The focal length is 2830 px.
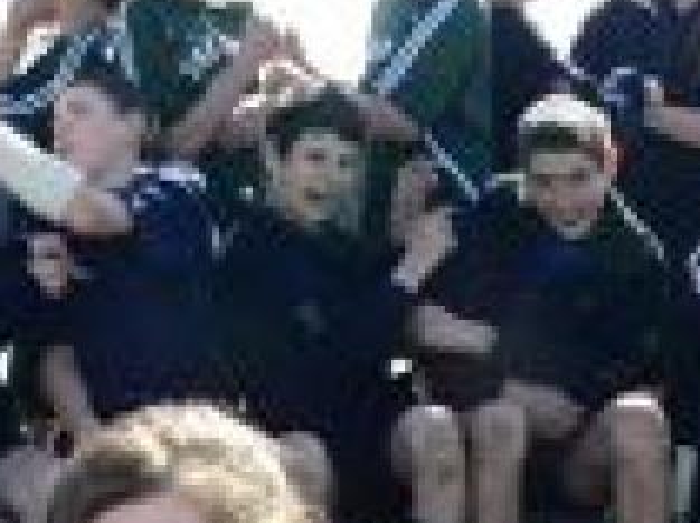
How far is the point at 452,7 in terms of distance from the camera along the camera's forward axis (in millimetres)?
7533

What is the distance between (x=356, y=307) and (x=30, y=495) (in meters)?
1.00

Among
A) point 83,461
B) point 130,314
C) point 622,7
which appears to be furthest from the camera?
point 622,7

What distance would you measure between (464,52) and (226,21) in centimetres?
64

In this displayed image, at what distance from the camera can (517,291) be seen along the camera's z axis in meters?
7.33

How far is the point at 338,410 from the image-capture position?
7.28 meters

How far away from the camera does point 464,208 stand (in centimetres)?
748

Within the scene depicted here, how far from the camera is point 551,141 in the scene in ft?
23.7

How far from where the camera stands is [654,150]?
8080 mm

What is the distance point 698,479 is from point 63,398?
1.65 m

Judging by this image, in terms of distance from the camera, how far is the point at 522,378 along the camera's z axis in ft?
24.1

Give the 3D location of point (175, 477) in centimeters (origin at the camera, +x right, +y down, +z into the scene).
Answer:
(-20, 25, 325)

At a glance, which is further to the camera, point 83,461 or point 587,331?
point 587,331

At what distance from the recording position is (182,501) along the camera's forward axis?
10.6ft

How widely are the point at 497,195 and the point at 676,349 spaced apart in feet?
2.02

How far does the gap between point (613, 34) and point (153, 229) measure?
183cm

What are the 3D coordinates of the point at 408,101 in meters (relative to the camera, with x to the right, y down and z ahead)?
(0.15, -0.42, 7.55)

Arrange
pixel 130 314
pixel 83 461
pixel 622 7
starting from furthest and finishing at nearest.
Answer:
pixel 622 7, pixel 130 314, pixel 83 461

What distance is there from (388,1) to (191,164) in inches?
27.9

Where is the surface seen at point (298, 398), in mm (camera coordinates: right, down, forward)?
(-131, 351, 7231)

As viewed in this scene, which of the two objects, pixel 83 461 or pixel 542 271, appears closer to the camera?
pixel 83 461

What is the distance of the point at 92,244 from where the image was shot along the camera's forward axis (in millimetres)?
7063

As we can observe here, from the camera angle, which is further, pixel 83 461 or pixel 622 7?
pixel 622 7
